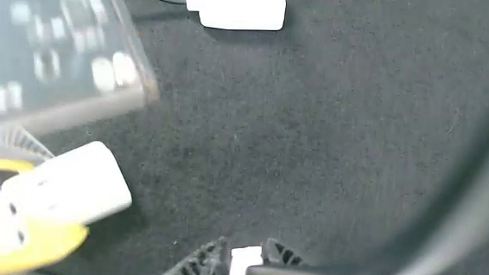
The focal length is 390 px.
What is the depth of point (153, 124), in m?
0.208
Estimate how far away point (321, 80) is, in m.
0.222
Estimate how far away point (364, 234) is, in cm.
20.4
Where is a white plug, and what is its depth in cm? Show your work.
Position in the image: (226, 5)
Edge pixels: (187, 6), (285, 6)
Size in pixels = 285 − 187 = 98 px
Real size ≈ 5.6 cm
Depth = focal length × real size ÷ size in pixels = 390 × 5.6 ÷ 98 = 22.3 cm
